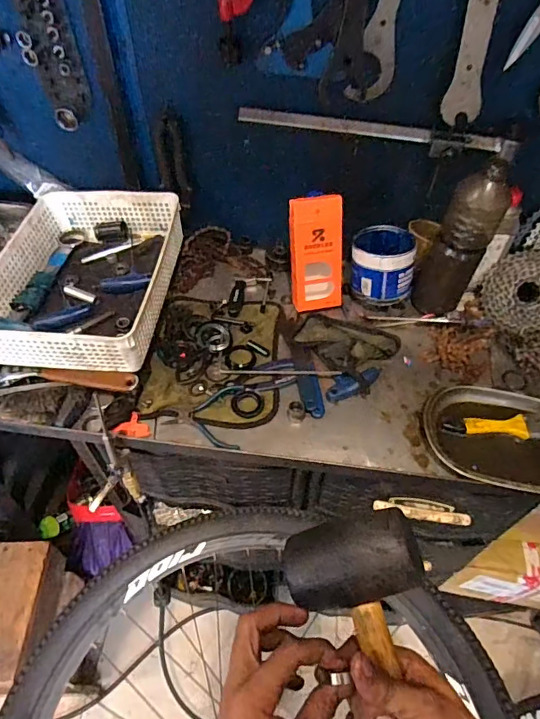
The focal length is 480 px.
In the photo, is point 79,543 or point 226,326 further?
point 79,543

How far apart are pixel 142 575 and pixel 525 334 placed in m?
0.726

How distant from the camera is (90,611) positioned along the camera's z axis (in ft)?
2.373

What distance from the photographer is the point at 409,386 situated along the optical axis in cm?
71.9

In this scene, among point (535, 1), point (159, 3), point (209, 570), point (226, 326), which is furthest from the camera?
point (209, 570)

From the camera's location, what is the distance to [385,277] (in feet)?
2.451

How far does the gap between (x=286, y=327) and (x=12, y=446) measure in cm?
67.1

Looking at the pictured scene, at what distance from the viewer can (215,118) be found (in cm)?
69.6

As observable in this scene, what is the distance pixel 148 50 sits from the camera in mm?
640

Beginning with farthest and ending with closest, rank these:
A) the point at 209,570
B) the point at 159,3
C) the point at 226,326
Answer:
the point at 209,570, the point at 226,326, the point at 159,3

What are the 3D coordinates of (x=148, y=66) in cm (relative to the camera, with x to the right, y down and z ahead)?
(-16.7, -40.3, 65.8)

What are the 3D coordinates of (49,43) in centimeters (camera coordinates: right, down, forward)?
(-29.2, -41.8, 63.4)

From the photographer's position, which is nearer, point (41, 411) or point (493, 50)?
point (493, 50)

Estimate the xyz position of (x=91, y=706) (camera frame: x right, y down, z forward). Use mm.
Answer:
(-431, 839, 1156)

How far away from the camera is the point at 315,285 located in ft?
2.576

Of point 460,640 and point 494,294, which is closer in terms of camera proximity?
point 460,640

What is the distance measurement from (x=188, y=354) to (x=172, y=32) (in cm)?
43.0

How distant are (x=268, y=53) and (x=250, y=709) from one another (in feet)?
2.285

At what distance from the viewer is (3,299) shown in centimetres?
72.1

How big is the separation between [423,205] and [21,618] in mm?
1047

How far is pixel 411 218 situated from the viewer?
760mm

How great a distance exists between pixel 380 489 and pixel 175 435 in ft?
1.032

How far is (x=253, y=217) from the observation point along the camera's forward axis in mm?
821
